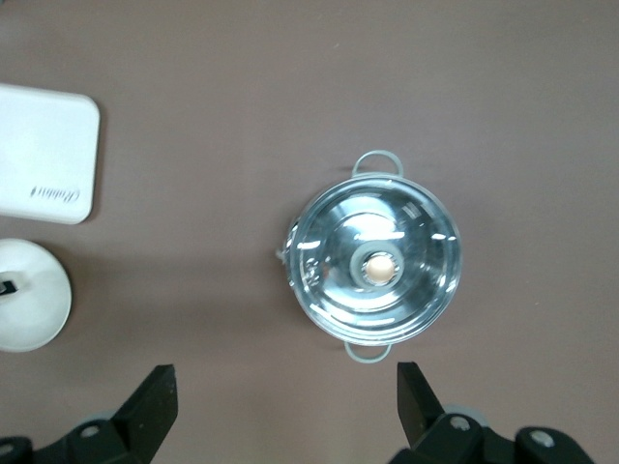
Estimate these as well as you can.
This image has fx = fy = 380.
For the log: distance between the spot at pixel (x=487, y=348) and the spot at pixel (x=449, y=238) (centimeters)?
roughly 27.1 centimetres
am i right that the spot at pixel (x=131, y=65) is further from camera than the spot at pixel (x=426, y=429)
yes
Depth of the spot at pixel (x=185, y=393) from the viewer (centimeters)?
roughly 68.9 centimetres
